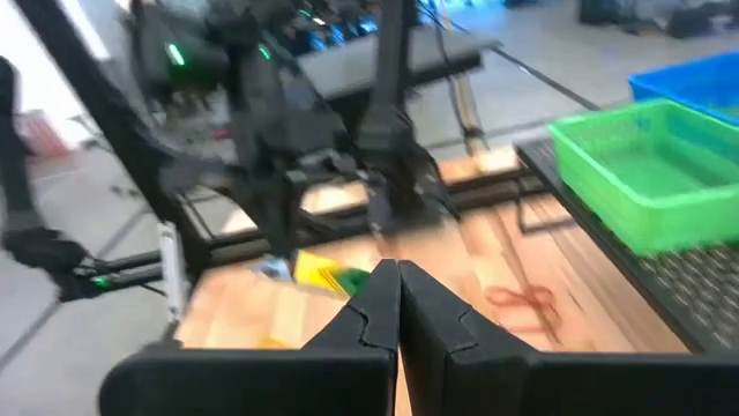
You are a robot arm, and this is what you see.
| real distance the point at x=688, y=338 to the point at x=588, y=68 | 389.5 centimetres |
| further back: the point at x=688, y=338 or the point at x=79, y=209 | The point at x=79, y=209 |
| real distance the point at x=79, y=209 to the point at x=649, y=347 | 410.9 centimetres |
